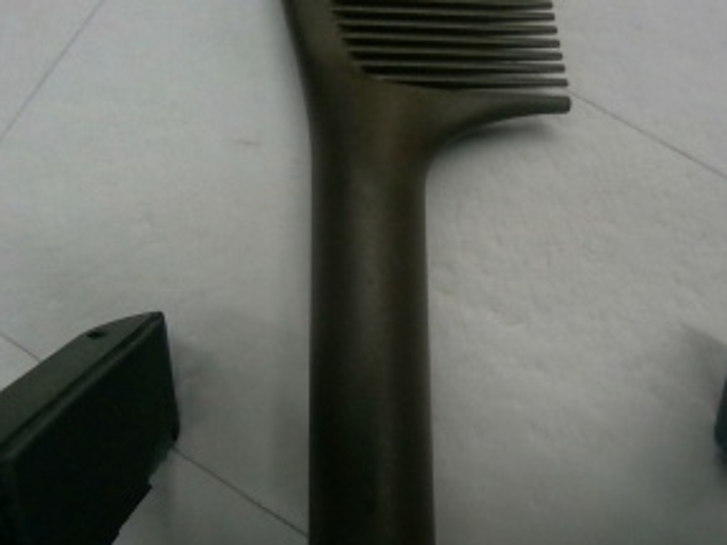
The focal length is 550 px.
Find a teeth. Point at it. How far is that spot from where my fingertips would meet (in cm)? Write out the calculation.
Where the fingertips would meet: at (437, 335), depth: about 11.2 cm
Teeth: at (429, 44), depth: about 9.9 cm
Ahead = object depth - fingertip depth = 9.9 - 11.2 = -1.3 cm
Right of the fingertips: about -0.2 cm
Down from the fingertips: about -5.3 cm
Total distance = sqrt(ahead^2 + right^2 + down^2) = sqrt((-1.3)^2 + (-0.2)^2 + (-5.3)^2) = 5.5 cm
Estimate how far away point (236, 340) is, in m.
0.100
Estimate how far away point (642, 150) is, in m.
0.104
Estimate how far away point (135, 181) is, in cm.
10.4
